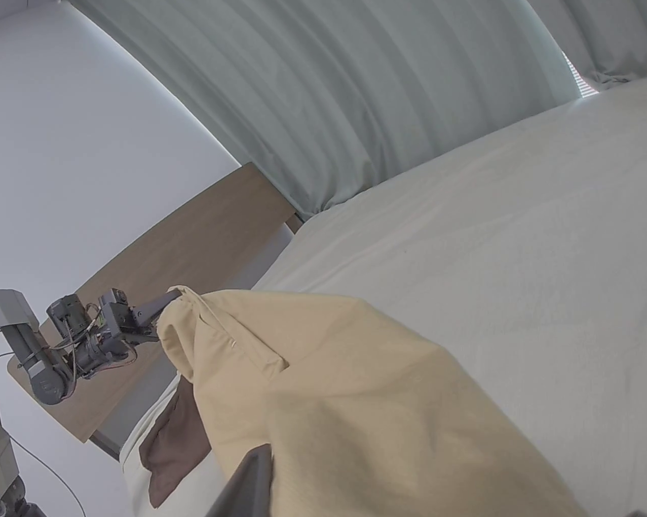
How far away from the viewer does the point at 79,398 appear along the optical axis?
0.548m

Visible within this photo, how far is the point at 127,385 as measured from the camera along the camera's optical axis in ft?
2.205

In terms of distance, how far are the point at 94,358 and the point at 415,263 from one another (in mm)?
571

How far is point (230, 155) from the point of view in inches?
57.99

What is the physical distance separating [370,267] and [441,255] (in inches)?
6.73

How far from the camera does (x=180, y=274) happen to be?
3.179ft

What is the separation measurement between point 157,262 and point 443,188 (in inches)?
40.47

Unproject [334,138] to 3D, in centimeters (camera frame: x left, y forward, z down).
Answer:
(-6.2, 122.1, -56.3)

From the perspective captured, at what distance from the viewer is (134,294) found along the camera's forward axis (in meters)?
0.812

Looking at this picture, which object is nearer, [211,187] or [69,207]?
[69,207]

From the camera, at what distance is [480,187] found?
601mm

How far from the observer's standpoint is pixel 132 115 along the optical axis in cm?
110.8

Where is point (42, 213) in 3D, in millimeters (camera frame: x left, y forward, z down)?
(1108, 704, -253)

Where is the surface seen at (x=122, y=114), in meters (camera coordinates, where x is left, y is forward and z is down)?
(0.992, 1.069, -0.820)

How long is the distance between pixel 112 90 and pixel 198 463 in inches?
69.52

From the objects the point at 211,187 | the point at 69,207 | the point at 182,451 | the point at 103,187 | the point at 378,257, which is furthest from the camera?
the point at 211,187

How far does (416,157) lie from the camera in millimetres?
1133

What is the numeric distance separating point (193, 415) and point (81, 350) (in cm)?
26.8

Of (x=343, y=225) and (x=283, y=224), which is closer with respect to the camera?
(x=343, y=225)

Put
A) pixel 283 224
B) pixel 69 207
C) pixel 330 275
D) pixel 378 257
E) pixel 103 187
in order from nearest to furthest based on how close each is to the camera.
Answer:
pixel 378 257
pixel 330 275
pixel 69 207
pixel 103 187
pixel 283 224

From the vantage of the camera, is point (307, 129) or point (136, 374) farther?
point (307, 129)

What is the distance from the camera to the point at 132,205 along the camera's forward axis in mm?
995

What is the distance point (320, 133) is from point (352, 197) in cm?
34.3
